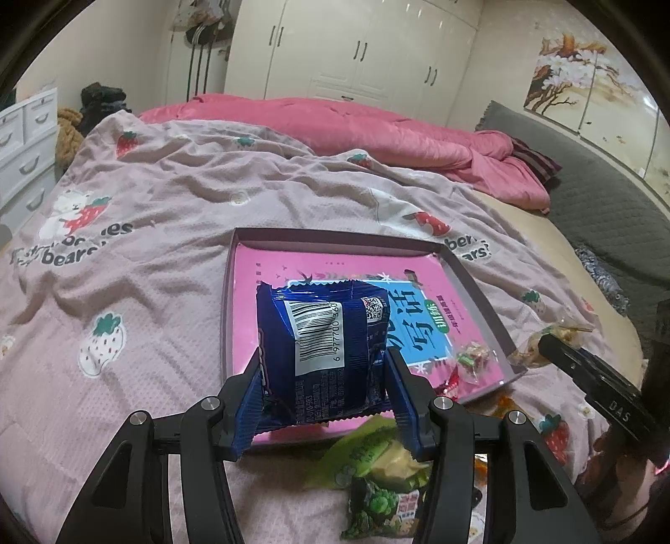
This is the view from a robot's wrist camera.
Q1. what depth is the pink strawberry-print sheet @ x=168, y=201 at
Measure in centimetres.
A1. Looks like 30.2 cm.

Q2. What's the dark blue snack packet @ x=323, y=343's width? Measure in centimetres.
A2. Roughly 5.1 cm.

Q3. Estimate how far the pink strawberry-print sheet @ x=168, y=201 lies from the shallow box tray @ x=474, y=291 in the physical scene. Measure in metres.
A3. The distance is about 0.447 m.

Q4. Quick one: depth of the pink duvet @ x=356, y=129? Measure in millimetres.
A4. About 644 mm from the camera.

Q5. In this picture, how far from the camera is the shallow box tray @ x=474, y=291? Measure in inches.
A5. Depth: 12.4 in.

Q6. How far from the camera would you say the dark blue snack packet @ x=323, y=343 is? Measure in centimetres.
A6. It's about 9.6 cm away.

